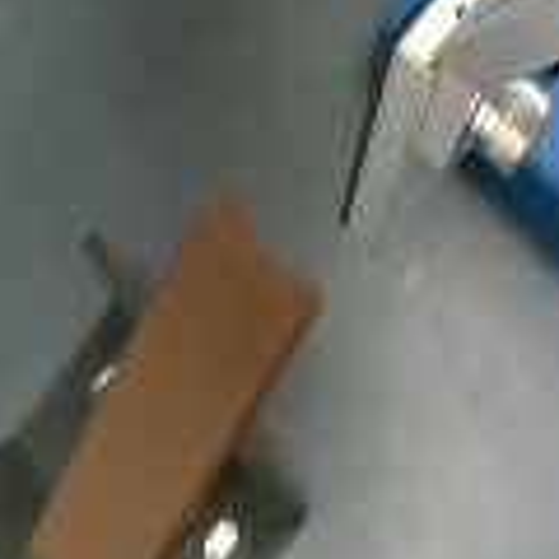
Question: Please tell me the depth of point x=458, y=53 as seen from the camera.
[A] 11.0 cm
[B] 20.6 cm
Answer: A

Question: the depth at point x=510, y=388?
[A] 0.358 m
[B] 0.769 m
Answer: A

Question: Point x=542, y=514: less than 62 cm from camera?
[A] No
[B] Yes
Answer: B

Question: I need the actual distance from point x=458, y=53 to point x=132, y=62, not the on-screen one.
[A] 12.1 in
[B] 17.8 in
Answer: A

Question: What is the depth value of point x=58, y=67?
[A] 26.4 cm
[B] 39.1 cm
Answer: B

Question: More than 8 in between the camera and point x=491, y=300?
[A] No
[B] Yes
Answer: B

